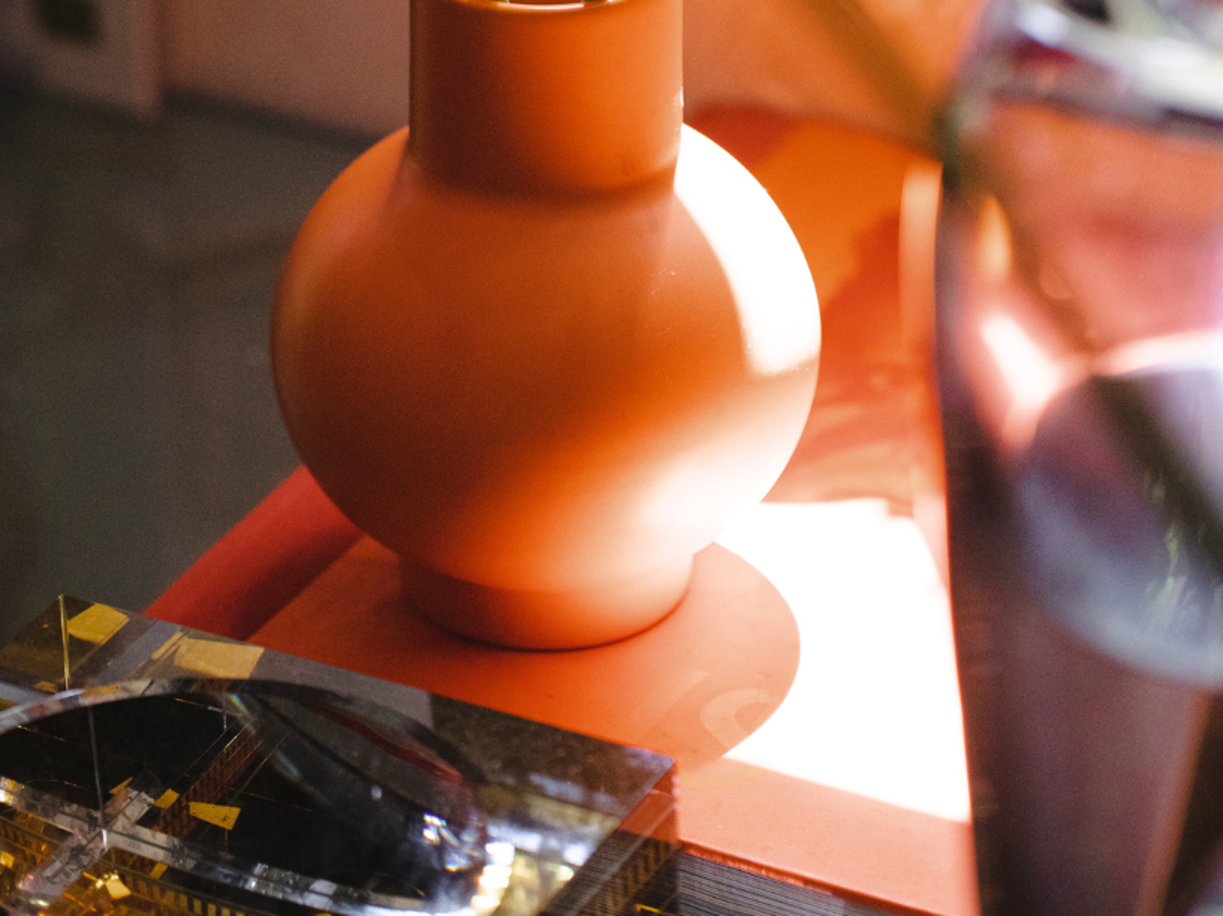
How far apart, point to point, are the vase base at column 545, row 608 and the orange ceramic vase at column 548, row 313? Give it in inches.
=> 4
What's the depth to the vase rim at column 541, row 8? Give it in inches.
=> 27
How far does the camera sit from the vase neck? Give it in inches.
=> 27
